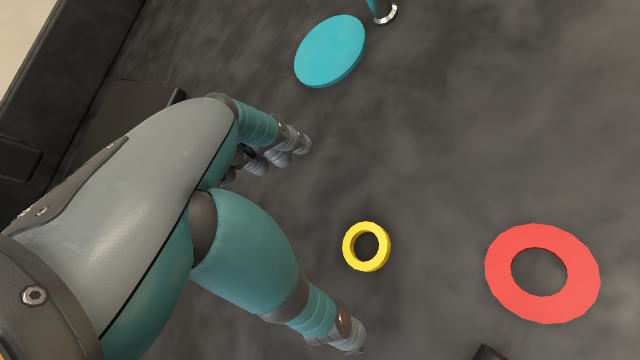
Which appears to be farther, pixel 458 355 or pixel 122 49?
pixel 122 49

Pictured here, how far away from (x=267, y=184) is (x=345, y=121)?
0.107 metres

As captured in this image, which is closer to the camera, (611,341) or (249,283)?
(249,283)

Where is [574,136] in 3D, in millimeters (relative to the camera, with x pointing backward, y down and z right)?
(-228, -29, 171)

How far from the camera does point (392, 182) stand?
11.29 inches

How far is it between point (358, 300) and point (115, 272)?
0.741 feet

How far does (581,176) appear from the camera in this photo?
21.8 centimetres

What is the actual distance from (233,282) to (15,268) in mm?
54

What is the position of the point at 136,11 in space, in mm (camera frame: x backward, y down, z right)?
(-714, -356, -387)

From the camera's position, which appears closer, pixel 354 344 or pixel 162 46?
pixel 354 344

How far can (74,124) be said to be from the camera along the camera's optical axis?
2.225 feet

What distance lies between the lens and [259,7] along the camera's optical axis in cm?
48.5

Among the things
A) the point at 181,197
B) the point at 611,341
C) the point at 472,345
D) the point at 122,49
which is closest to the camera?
the point at 181,197

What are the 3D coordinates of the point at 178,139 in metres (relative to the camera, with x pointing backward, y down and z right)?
(-0.102, -0.012, -0.043)

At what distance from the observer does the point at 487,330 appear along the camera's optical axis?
0.218 m

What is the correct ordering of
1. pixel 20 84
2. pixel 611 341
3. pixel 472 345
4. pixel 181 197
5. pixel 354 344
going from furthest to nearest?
pixel 20 84 → pixel 472 345 → pixel 611 341 → pixel 354 344 → pixel 181 197

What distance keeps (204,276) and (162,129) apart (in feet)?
0.152

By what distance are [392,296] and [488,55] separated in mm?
210

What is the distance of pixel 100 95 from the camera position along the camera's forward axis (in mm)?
691

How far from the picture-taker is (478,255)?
0.235 meters

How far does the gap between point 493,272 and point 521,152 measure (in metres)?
0.088

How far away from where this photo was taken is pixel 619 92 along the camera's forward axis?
0.730 feet

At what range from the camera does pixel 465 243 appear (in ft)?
0.793
